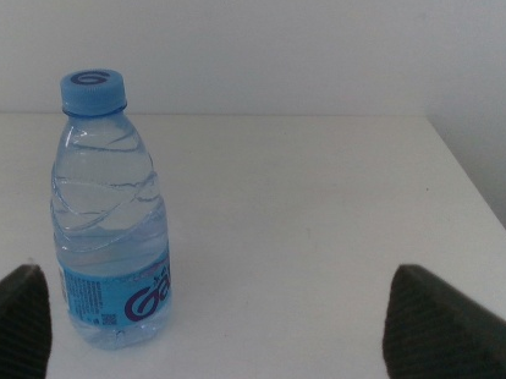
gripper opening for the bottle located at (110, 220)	7cm
